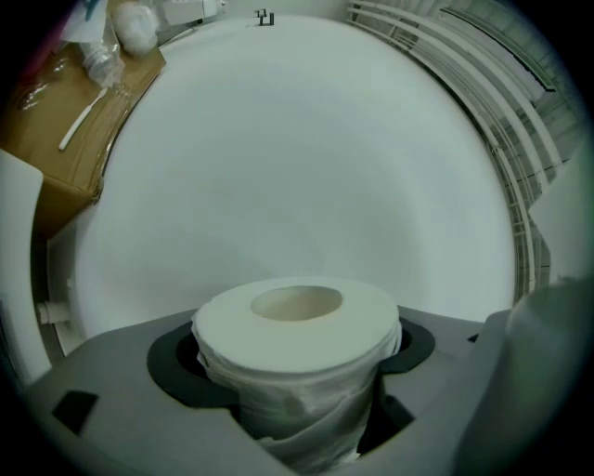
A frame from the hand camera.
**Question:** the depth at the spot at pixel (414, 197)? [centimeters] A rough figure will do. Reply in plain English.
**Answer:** Looking through the camera, the spot at pixel (414, 197) is about 24 centimeters away.

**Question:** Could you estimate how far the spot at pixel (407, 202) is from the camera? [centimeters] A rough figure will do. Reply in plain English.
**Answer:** From the viewpoint of this photo, the spot at pixel (407, 202) is 24 centimeters away.

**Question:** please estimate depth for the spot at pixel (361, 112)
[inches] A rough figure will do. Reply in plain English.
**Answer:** The spot at pixel (361, 112) has a depth from the camera of 9 inches.

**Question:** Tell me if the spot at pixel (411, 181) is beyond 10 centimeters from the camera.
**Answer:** Yes

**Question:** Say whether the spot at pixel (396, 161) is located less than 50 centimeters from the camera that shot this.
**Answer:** Yes

